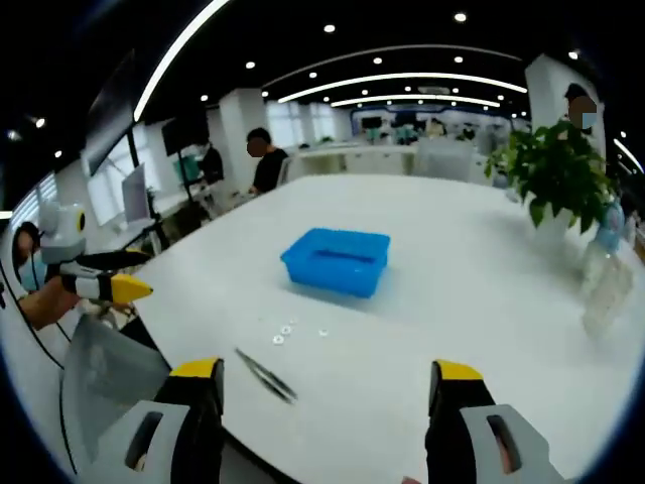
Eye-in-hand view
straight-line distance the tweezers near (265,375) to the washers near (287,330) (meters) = 0.08
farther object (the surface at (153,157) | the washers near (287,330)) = surface at (153,157)
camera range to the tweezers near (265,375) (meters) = 0.23
